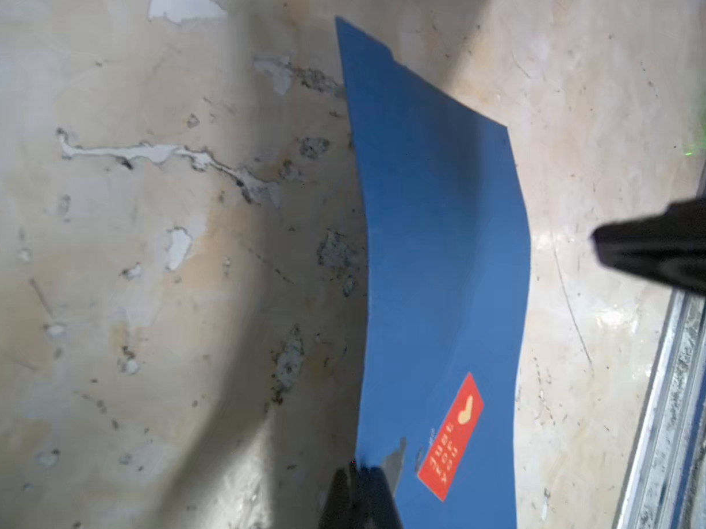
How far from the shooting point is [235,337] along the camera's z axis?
11.6cm

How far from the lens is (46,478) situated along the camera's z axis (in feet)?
0.310

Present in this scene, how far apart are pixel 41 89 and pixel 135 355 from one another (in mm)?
65

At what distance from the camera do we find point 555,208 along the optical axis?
188 mm

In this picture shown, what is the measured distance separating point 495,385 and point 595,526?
118mm

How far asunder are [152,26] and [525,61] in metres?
0.157

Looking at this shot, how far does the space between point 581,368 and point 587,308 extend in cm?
3.0

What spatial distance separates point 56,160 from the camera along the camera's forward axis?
97mm

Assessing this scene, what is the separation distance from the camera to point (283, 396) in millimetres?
122

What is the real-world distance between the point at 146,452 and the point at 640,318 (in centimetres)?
25.9

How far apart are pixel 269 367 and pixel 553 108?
177mm

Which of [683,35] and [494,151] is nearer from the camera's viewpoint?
[494,151]

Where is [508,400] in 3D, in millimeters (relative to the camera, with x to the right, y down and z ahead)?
(67, 55, 164)

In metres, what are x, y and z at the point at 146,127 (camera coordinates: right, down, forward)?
(-0.055, -0.034, 0.106)

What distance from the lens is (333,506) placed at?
8.1 cm

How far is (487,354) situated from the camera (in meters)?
0.154

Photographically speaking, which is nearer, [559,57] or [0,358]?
[0,358]

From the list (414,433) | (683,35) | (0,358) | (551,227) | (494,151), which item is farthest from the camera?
(683,35)

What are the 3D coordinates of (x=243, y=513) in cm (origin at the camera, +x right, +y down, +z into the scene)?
(-3.2, 6.9, 11.5)

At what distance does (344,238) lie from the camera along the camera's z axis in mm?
133

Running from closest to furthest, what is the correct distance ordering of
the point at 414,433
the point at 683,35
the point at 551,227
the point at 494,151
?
the point at 414,433, the point at 494,151, the point at 551,227, the point at 683,35

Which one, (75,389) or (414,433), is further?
(414,433)

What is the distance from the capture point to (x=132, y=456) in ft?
0.337
